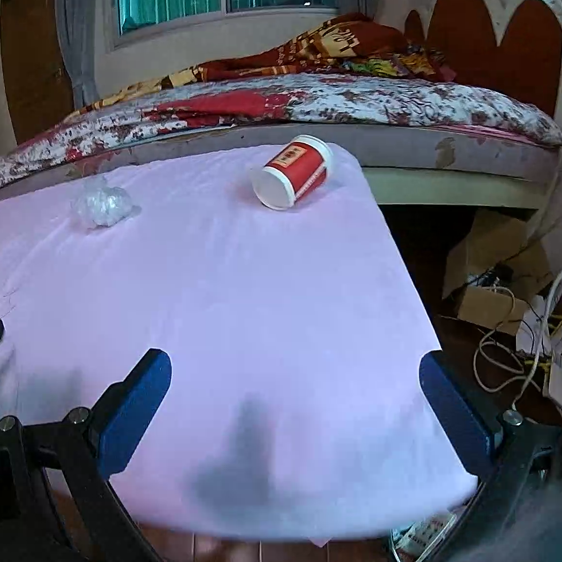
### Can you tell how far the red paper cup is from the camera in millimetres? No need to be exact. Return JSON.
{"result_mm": 310}

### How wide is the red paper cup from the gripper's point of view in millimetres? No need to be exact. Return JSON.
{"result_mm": 55}

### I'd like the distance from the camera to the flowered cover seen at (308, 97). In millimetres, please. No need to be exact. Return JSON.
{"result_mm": 547}

